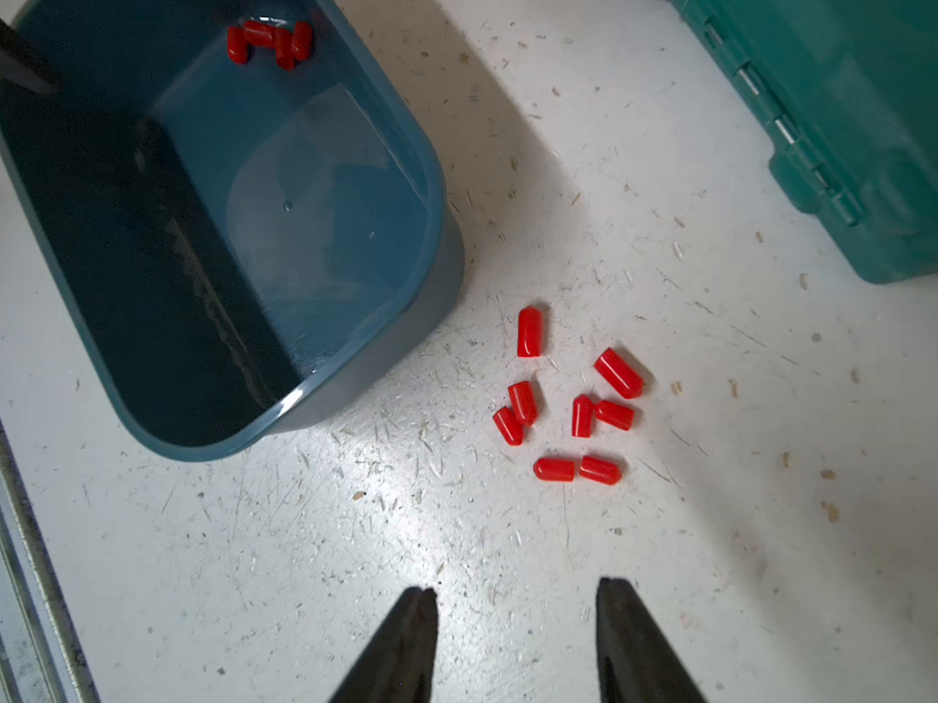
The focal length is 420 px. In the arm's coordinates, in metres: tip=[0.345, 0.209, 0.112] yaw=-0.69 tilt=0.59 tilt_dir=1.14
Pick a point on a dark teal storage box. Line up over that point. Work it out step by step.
Dark teal storage box: at (928, 111)
Where the gripper would land: (546, 511)
Offset right in the picture ≈ 0.129 m
Offset up in the picture ≈ 0.135 m
Picture right, in the arm's axes = (cos(yaw), sin(yaw)) = (cos(-0.69), sin(-0.69)) = (0.771, -0.637)
Picture up, in the arm's axes = (-sin(yaw), cos(yaw)) = (0.637, 0.771)
Move = offset right × picture right + offset up × picture up = 0.129 × (0.771, -0.637) + 0.135 × (0.637, 0.771) = (0.185, 0.022) m
Goal = tip + move = (0.345, 0.209) + (0.185, 0.022) = (0.530, 0.231) m
Length of the move = √(0.185² + 0.022²) = 0.186 m
Lined up before the move (within 0.02 m)? 0.186 ≥ 0.02, so no
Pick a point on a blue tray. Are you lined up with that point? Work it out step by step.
Blue tray: at (247, 232)
Where the gripper would land: (546, 511)
Offset right in the picture ≈ -0.171 m
Offset up in the picture ≈ 0.139 m
Picture right, in the arm's axes = (cos(yaw), sin(yaw)) = (cos(-0.69), sin(-0.69)) = (0.771, -0.637)
Picture up, in the arm's axes = (-sin(yaw), cos(yaw)) = (0.637, 0.771)
Move = offset right × picture right + offset up × picture up = -0.171 × (0.771, -0.637) + 0.139 × (0.637, 0.771) = (-0.043, 0.216) m
Goal = tip + move = (0.345, 0.209) + (-0.043, 0.216) = (0.302, 0.425) m
Length of the move = √((-0.043)² + 0.216²) = 0.220 m
Lined up (within 0.02 m)? 0.220 ≥ 0.02, so no
